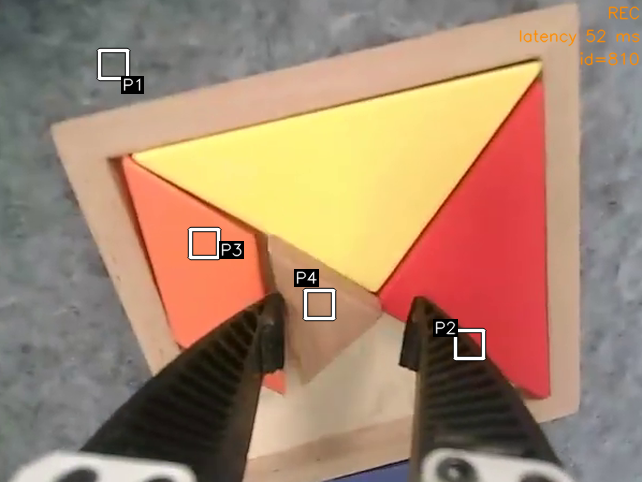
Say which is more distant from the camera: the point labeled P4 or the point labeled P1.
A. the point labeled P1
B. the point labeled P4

B

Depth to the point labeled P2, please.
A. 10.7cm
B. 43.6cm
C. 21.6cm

A

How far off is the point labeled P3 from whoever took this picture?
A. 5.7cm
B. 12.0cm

B

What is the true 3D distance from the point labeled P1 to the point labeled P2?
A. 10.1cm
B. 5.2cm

A

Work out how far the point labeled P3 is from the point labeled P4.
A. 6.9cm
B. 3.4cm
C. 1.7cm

B

